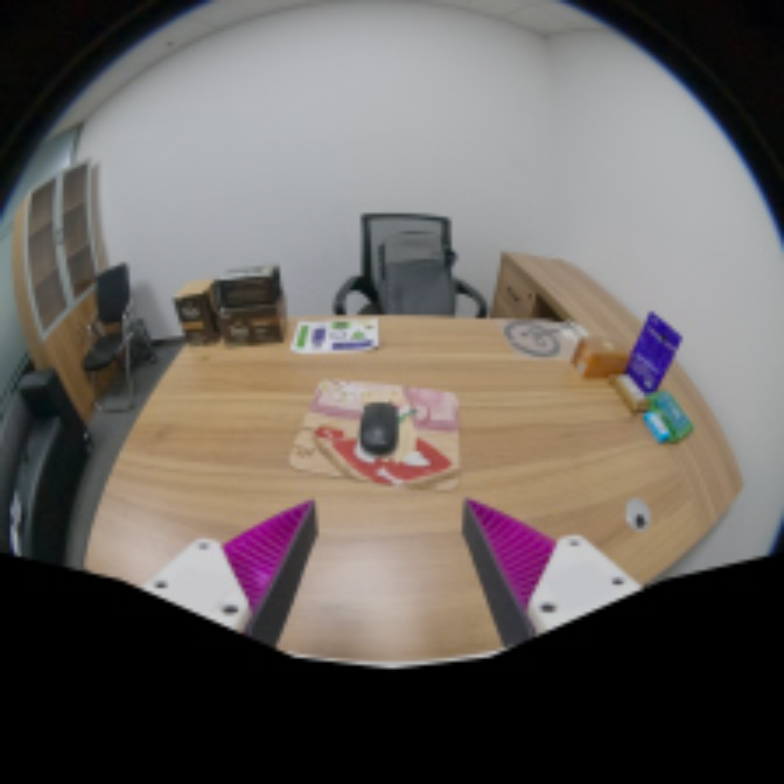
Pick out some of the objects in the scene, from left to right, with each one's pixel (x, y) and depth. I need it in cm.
- dark brown box: [194, 309]; 59.3 cm
- dark brown box: [257, 323]; 63.3 cm
- white printed paper: [348, 334]; 70.7 cm
- black computer mouse: [379, 421]; 47.8 cm
- black chair: [407, 260]; 125.1 cm
- orange box: [596, 355]; 58.9 cm

